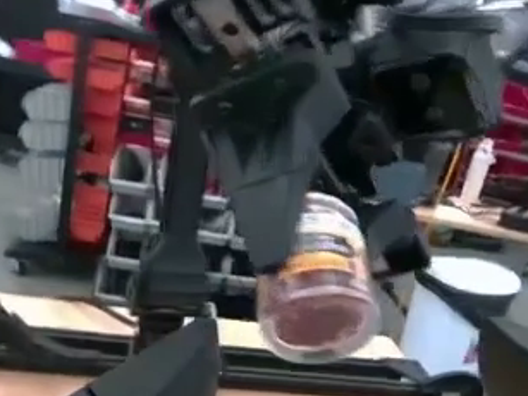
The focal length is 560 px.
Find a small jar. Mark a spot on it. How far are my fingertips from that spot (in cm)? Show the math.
Where the fingertips would meet: pixel (346, 339), depth ≈ 10.9 cm
Small jar: pixel (315, 300), depth ≈ 17.6 cm
Forward = object depth - fingertip depth = 17.6 - 10.9 = 6.7 cm
Right of the fingertips ≈ -0.3 cm
Down from the fingertips ≈ -0.1 cm
Distance = √(forward² + right² + down²) = √(6.7² + (-0.3)² + (-0.1)²) = 6.7 cm
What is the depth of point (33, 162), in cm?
260.5
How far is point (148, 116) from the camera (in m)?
2.27
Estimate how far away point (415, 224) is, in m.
0.27
